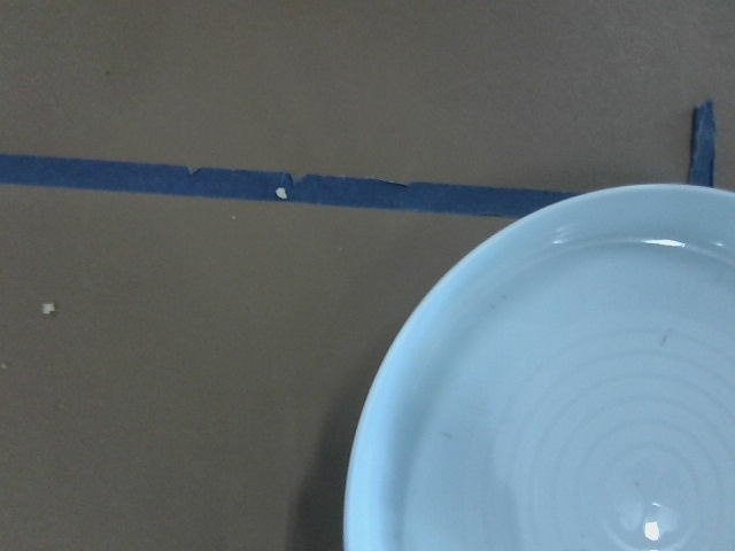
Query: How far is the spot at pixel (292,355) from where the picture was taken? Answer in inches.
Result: approximately 6.5 inches
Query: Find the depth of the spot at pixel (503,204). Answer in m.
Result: approximately 0.173 meters
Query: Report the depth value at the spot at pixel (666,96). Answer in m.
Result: approximately 0.181 meters
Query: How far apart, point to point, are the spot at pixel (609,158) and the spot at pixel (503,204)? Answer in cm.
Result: approximately 4.0 centimeters
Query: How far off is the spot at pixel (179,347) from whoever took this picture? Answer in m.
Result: approximately 0.162 meters
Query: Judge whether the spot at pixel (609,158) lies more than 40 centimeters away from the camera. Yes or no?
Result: no
